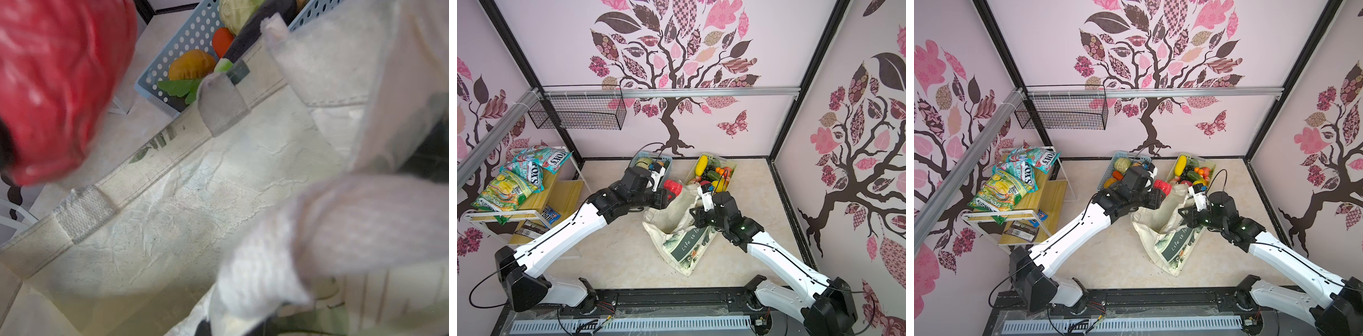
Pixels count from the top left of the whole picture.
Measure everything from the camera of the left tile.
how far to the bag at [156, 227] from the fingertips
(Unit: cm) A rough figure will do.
Approximately 14 centimeters
